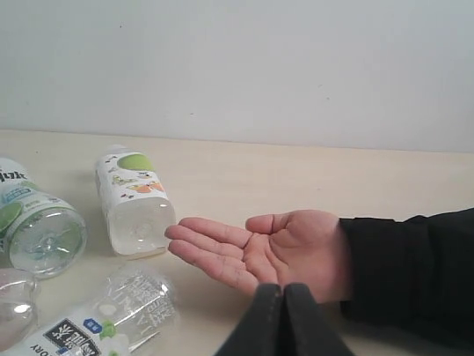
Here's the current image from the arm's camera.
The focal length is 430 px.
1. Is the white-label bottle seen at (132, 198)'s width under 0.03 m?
nope
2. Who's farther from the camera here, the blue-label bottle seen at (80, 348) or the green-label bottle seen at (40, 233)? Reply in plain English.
Ranking the blue-label bottle seen at (80, 348) and the green-label bottle seen at (40, 233) by depth, the farther comes out as the green-label bottle.
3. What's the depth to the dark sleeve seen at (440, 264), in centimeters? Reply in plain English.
The dark sleeve seen at (440, 264) is at a depth of 31.3 cm.
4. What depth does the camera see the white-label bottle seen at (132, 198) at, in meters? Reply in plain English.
The white-label bottle seen at (132, 198) sits 0.411 m from the camera.
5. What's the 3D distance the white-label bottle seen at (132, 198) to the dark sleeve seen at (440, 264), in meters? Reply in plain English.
The straight-line distance between the white-label bottle seen at (132, 198) and the dark sleeve seen at (440, 264) is 0.277 m.
